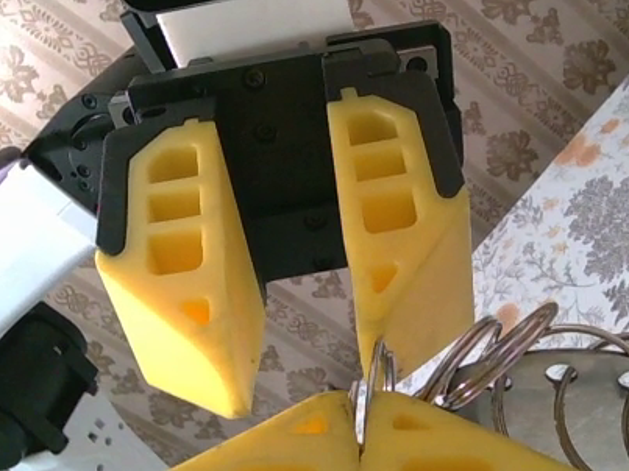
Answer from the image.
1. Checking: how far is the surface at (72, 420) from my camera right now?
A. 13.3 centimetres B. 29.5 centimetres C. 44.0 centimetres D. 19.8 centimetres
C
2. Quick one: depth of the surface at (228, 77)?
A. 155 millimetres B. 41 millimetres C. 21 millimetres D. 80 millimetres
A
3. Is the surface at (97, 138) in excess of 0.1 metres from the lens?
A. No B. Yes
B
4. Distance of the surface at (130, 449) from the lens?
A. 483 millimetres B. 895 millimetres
A
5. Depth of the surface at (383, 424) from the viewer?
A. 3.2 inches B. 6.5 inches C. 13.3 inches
A
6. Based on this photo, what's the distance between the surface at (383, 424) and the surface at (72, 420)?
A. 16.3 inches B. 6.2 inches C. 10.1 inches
A
